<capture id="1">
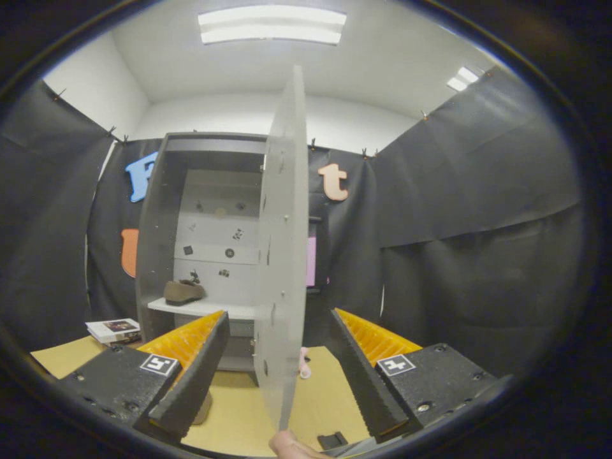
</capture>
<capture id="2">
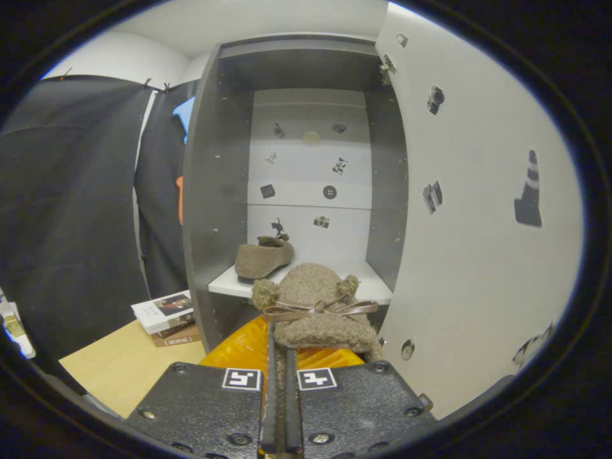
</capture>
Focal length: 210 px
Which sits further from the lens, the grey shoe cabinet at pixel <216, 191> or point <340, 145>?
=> point <340, 145>
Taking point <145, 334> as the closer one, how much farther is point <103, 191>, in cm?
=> about 11.2 centimeters
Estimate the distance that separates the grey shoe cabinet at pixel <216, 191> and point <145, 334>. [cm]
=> about 67.3 centimeters
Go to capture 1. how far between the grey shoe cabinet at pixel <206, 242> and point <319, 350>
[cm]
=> about 86.6 centimeters
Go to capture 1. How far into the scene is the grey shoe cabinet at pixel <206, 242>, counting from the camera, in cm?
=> about 78.6 centimeters
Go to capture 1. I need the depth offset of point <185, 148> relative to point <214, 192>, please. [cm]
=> about -29.4 centimeters
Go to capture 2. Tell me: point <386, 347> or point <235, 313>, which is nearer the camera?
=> point <386, 347>
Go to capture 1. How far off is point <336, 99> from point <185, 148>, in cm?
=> about 200.3 centimeters
